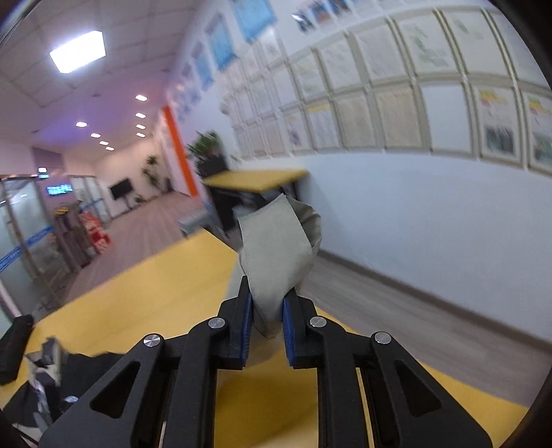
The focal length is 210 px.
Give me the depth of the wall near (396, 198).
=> The wall near (396, 198) sits about 0.921 m away.
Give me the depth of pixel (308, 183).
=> Pixel (308, 183) sits about 1.467 m away.
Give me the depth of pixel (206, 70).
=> Pixel (206, 70) sits about 1.892 m away.
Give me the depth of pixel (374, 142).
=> Pixel (374, 142) sits about 0.892 m away.
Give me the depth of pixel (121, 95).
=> Pixel (121, 95) sits about 3.004 m away.
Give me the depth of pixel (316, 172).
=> Pixel (316, 172) sits about 1.347 m away.
